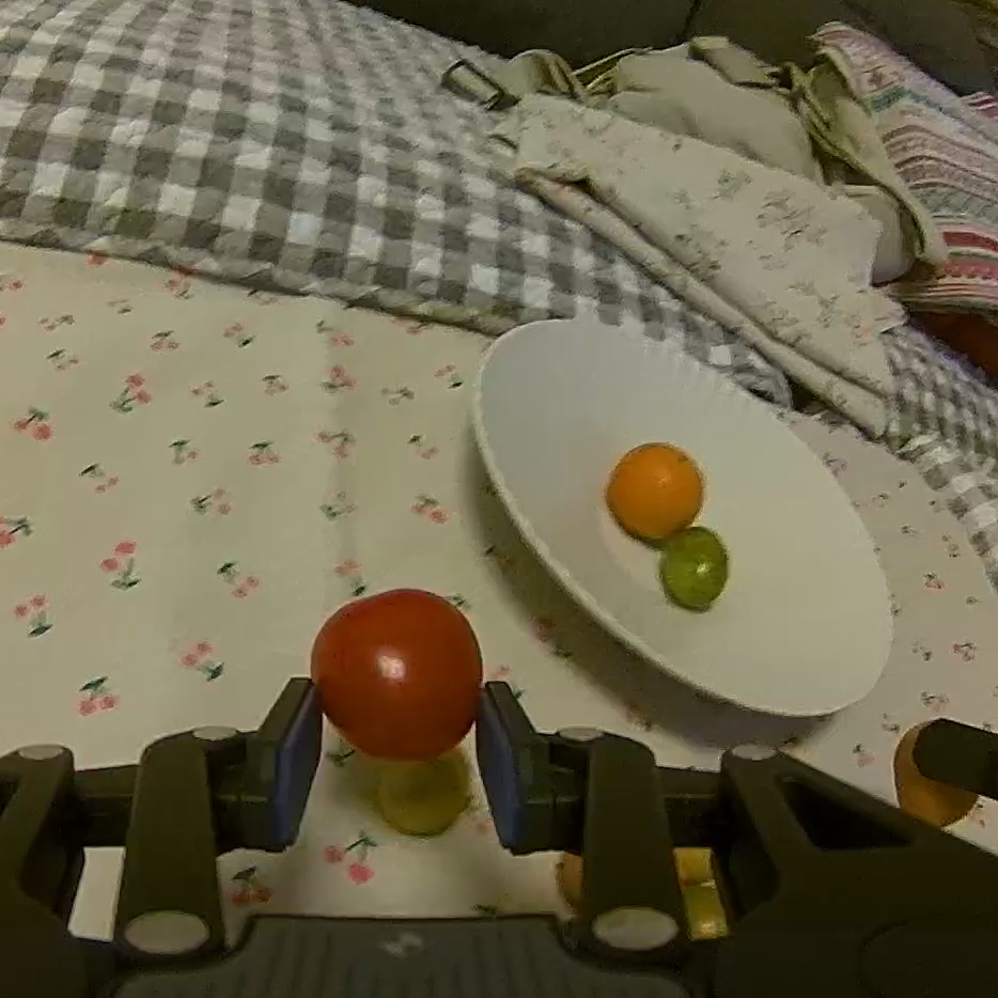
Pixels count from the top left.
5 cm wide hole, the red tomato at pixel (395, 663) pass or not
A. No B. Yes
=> B
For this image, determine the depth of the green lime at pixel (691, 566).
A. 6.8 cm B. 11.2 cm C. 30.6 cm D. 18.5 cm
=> C
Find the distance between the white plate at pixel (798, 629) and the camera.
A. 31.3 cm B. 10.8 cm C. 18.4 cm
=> A
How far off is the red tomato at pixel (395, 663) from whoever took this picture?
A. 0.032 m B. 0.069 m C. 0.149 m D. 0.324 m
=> C
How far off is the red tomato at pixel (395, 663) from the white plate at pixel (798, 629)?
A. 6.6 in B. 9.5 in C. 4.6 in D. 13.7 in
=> B
